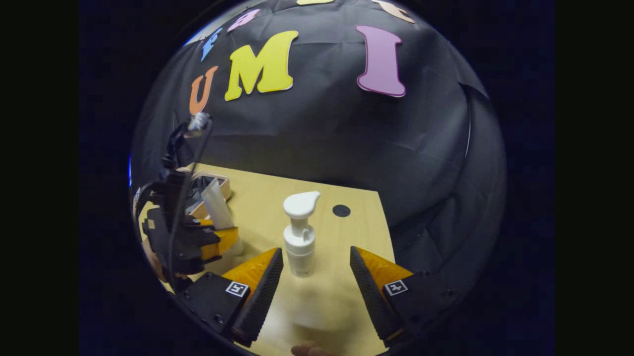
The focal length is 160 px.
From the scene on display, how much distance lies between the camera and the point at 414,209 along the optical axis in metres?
0.674

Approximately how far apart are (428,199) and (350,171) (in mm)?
411

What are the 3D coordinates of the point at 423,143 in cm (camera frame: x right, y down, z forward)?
(41.5, -21.5, 49.0)

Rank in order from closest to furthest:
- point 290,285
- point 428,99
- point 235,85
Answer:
point 290,285 → point 428,99 → point 235,85

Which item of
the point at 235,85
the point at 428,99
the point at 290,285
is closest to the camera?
the point at 290,285

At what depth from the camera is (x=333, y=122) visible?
50.6cm

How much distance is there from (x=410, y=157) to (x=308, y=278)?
1.880ft

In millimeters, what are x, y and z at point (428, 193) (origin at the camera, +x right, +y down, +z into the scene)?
(521, 0, 607)

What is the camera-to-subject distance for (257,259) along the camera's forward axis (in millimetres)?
119

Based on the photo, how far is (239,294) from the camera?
6.4 centimetres

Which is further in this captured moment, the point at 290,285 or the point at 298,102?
the point at 298,102

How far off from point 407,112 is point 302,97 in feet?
1.219

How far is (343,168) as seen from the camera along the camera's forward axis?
61.0 centimetres

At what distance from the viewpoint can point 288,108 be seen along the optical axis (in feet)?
1.631

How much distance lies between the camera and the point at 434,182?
22.44 inches

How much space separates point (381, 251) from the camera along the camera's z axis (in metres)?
0.350

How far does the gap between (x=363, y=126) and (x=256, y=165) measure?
479 millimetres

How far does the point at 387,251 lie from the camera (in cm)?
34.9

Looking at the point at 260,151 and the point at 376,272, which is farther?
the point at 260,151

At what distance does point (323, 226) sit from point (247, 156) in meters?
0.488

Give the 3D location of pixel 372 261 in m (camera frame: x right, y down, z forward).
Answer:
(0.046, 0.061, 0.110)

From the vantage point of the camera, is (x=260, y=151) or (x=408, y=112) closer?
(x=408, y=112)

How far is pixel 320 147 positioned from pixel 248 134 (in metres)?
0.306
